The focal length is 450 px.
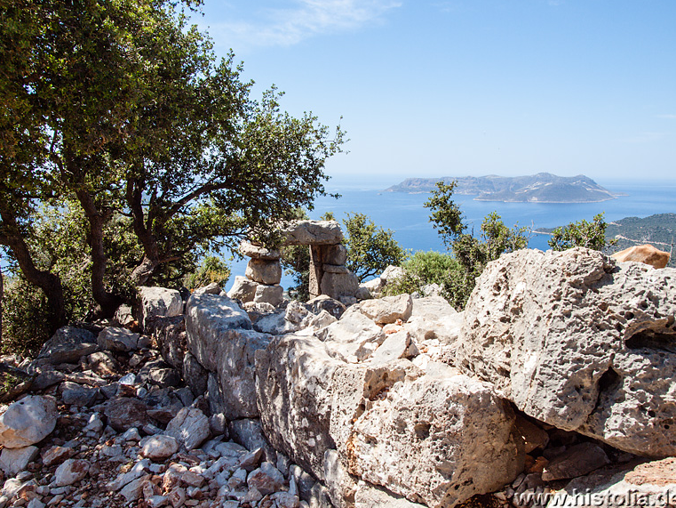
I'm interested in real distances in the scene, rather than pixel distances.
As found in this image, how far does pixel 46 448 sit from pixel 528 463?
16.4 feet

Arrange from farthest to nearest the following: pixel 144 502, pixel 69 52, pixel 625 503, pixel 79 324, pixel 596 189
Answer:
pixel 596 189, pixel 79 324, pixel 69 52, pixel 144 502, pixel 625 503

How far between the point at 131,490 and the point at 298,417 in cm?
178

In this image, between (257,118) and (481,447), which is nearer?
(481,447)

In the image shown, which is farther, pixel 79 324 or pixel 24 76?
pixel 79 324

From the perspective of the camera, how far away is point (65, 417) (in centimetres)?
555

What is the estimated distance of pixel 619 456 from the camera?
3325mm

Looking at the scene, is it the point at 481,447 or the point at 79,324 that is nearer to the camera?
the point at 481,447

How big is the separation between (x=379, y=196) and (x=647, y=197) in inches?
2417

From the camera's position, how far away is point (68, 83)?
17.7ft

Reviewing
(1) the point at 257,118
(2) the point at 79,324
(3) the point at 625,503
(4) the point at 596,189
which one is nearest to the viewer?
(3) the point at 625,503

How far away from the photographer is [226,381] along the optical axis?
20.4 feet

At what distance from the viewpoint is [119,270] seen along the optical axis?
10526 millimetres

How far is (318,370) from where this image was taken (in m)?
4.88

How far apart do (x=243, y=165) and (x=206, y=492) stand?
7.00 m

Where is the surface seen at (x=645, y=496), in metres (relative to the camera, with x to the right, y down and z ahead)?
(1.97, 1.55, 2.86)

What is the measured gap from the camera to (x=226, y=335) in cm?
644

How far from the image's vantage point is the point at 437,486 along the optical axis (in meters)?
3.54

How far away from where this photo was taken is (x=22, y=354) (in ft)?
26.9

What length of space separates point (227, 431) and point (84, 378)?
7.69 ft

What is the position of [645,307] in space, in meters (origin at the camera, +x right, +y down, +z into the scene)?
(2.12, 0.37, 3.10)

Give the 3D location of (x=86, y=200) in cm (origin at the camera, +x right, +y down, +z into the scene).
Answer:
(-431, -91, 787)

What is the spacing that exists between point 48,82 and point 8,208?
7.16ft
